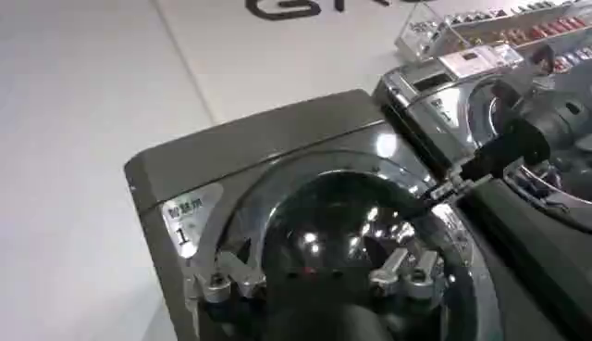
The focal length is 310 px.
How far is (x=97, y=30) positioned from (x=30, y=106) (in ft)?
2.235

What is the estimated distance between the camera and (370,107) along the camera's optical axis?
0.870 metres

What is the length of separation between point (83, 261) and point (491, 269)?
140.8 cm

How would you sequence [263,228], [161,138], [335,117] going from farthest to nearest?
[161,138], [335,117], [263,228]

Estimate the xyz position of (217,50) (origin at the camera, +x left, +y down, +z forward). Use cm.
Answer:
(50.4, -79.4, 201.1)

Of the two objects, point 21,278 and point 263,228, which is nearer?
point 263,228

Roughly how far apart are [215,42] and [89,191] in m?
1.240

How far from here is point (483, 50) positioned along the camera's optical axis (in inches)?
42.32

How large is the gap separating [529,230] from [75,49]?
2.326 metres

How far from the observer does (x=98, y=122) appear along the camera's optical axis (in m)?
1.579

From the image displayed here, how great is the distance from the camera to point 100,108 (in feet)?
5.335

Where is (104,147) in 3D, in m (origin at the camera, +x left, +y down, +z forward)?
(0.945, -0.114, 1.508)

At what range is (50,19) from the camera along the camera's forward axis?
1905 mm

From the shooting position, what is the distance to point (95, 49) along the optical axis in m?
1.842

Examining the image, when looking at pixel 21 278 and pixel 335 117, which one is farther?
pixel 21 278

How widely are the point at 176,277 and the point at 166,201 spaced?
15.1cm

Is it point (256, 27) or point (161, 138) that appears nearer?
point (161, 138)

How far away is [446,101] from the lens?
2.925 feet

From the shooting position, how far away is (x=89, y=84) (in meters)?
1.697

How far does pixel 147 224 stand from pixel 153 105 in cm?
128.2

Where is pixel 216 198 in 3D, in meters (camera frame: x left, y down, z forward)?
(0.158, 0.057, 0.625)

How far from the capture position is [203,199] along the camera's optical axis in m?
0.621

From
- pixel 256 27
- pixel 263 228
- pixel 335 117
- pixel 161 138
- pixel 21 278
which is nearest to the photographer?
pixel 263 228
